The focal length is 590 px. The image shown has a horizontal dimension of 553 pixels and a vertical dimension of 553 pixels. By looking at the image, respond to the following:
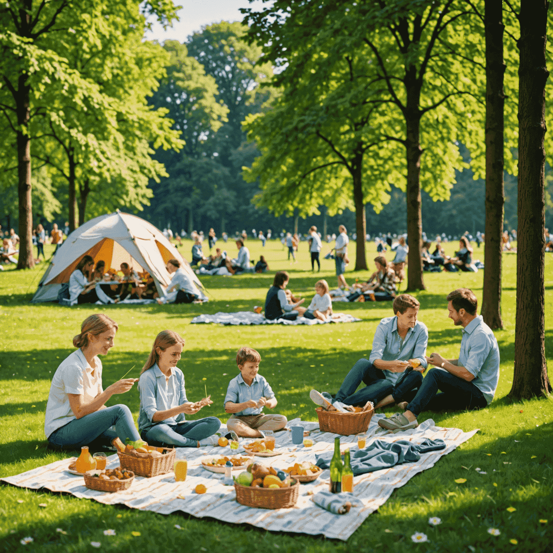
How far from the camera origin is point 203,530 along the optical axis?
13.3 ft

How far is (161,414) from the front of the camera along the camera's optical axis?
18.7 feet

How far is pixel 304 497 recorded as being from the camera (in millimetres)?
4539

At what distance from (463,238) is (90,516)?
77.0 ft

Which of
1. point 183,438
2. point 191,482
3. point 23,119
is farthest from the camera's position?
point 23,119

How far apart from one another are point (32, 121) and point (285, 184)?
33.2 ft

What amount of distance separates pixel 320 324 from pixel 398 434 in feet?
25.4

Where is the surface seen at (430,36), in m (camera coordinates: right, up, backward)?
(4.80, 7.47, -18.52)

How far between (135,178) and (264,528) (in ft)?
91.8

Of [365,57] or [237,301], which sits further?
[365,57]

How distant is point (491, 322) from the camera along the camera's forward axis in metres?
11.5

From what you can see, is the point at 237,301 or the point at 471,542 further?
the point at 237,301

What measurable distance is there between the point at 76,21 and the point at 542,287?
61.2 feet

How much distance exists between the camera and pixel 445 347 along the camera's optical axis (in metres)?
10.4

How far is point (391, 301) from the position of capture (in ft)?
57.6

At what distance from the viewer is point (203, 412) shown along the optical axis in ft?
24.1

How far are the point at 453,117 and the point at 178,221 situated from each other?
59.8 m

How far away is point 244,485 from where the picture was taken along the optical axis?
439 cm

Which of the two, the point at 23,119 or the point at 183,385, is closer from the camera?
the point at 183,385

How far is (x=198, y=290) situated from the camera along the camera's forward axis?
687 inches

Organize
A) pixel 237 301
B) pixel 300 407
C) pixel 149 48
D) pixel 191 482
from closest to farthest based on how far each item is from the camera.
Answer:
1. pixel 191 482
2. pixel 300 407
3. pixel 237 301
4. pixel 149 48

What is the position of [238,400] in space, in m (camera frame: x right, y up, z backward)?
(-0.41, -1.34, -6.43)

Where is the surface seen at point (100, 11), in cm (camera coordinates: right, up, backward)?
(-614, 922, -2069)
